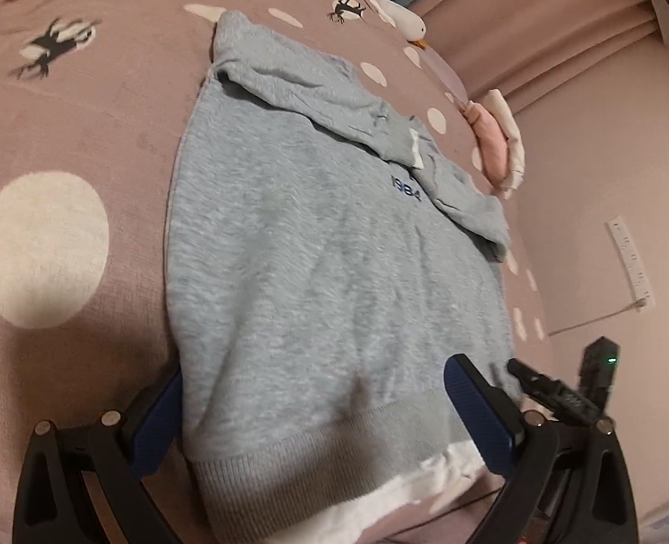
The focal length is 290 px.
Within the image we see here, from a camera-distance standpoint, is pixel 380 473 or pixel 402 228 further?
pixel 402 228

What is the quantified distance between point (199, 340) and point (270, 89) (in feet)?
0.618

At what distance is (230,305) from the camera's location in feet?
0.371

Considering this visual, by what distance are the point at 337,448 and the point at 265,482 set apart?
38 millimetres

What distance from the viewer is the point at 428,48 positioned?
95.8cm

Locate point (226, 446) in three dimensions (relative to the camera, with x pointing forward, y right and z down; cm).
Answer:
(8.0, -3.6, 5.9)

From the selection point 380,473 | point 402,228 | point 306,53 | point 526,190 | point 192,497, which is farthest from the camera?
point 526,190

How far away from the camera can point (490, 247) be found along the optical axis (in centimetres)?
39.2

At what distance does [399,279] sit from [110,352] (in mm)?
185

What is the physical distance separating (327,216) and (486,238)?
0.324m

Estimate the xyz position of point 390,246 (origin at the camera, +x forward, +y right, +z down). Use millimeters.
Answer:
(220, 43, -20)

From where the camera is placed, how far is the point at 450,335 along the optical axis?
8.50 inches

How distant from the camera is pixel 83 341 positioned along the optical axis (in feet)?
0.236

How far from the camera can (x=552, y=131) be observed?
110.0 centimetres

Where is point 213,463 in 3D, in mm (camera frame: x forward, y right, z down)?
(76, -40, 65)

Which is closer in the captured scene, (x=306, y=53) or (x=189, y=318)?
(x=189, y=318)

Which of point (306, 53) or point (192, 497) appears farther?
point (306, 53)

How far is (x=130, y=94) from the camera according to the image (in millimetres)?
117

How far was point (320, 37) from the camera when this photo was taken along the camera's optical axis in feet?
1.239

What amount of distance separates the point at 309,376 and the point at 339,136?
214mm

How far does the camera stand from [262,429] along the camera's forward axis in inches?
3.59

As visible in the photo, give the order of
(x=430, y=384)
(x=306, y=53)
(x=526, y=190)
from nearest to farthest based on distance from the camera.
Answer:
(x=430, y=384) < (x=306, y=53) < (x=526, y=190)
